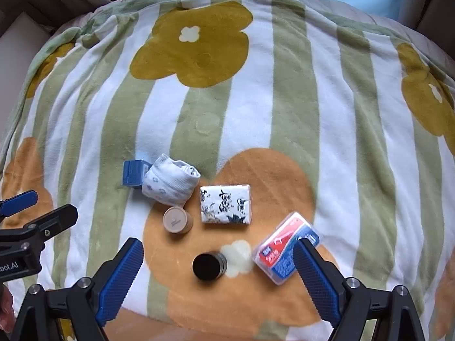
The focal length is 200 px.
(1) Horizontally in the photo, is the path from the red-and-blue card case at (282,247) to the blue box at (134,173) to the right or to the left?
Solution: left
(2) Reply with right or left: which side of the rolled white sock at (169,184) is the red-and-blue card case at (282,247) on in the image?
Solution: right
(3) Is the width of the black-and-white tissue pack at (225,204) under 3cm?
Solution: nope
(4) Is the tan round jar at (177,220) thinner than 2cm across?
Solution: nope
(5) Moving the black-and-white tissue pack at (225,204) toward the blue box at (134,173): is that a move to the left or to the right in this view?
Solution: left
